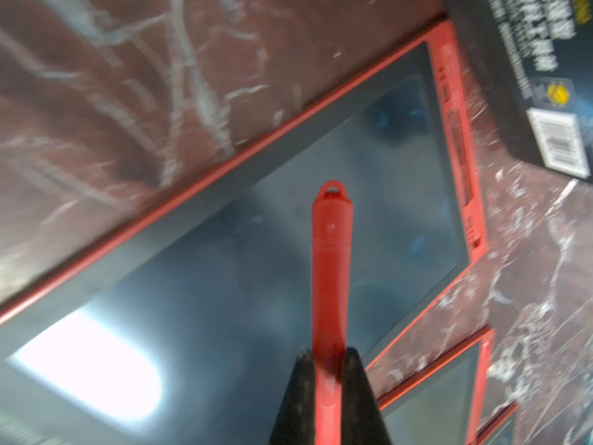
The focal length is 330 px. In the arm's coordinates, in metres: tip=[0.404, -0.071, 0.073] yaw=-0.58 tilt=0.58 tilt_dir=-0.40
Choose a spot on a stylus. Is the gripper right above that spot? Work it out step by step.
Stylus: at (331, 270)
Where the gripper would land: (261, 268)
Error right in the picture ≈ -0.002 m
Error up in the picture ≈ 0.034 m
Picture right, in the arm's axes = (cos(yaw), sin(yaw)) = (cos(-0.58), sin(-0.58)) = (0.836, -0.548)
Picture up, in the arm's axes = (-sin(yaw), cos(yaw)) = (0.548, 0.836)
Move = error right × picture right + error up × picture up = -0.002 × (0.836, -0.548) + 0.034 × (0.548, 0.836) = (0.017, 0.030) m
Goal = tip + move = (0.404, -0.071) + (0.017, 0.030) = (0.421, -0.041) m
Length of the move = √(0.017² + 0.030²) = 0.034 m
Lined up (within 0.02 m)? 0.034 ≥ 0.02, so no
